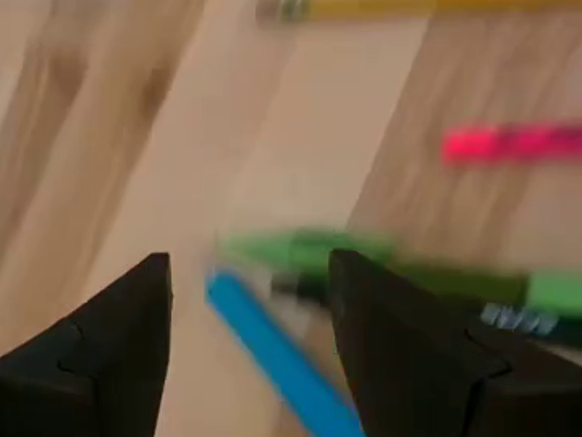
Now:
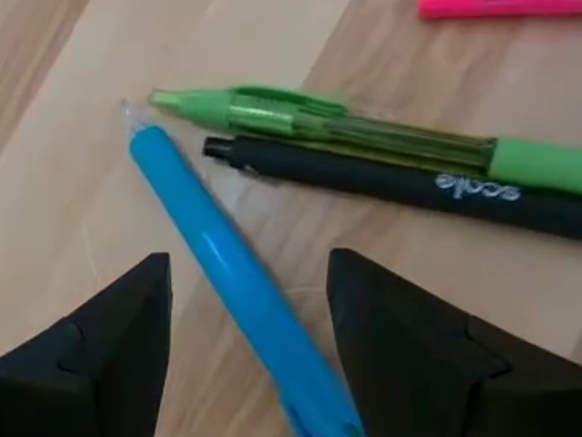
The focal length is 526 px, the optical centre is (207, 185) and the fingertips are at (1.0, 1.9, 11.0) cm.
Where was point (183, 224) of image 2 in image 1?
[264, 360]
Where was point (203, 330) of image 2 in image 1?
out of view
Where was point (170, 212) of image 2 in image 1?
[250, 352]
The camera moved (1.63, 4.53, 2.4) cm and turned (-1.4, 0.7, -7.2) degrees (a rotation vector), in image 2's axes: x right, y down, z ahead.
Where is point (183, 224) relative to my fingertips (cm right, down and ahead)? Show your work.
Same point in image 1: (264, 360)
Lens distortion: small
Without the rotation = (264, 360) rotated by (1.4, -0.7, 7.2) degrees = (236, 351)
Parallax in y = 351 − 224 = 127 px
Pixels from centre = 351 − 185 = 166 px
Depth = (focal length × move down − pixels from centre × move ahead) / parallax = (526 × 4.53 − 166 × 2.4) / 127 = (2382.78 − 398.4) / 127 = 1984.38 / 127 = 15.6 cm
Right of the camera = (x − centre x) × depth / focal length = (183 − 207) × 15.6 / 526 = -0.7 cm
Down from the camera = (y − centre y) × depth / focal length = (224 − 185) × 15.6 / 526 = 1.2 cm
From the fingertips = (right, down, depth) − fingertips = (-0.7, 1.2, 15.6) − (1.0, 1.9, 11.0) = (-1.7, -0.7, 4.6) cm
If I closed now, would that point be between the fingertips? no
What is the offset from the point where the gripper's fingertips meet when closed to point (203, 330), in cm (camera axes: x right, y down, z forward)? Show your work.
Same point in image 1: out of view, so can't triangulate
Depth ≈ 15.1 cm
Right of the camera = (x − centre x) × depth / focal length = (203 − 207) × 15.1 / 526 = -0.1 cm
Down from the camera = (y − centre y) × depth / focal length = (330 − 185) × 15.1 / 526 = 4.2 cm
From the fingertips = (right, down, depth) − fingertips = (-0.1, 4.2, 15.1) − (1.0, 1.9, 11.0) = (-1.1, 2.3, 4.1) cm
If I closed now, would that point be between the fingertips? no
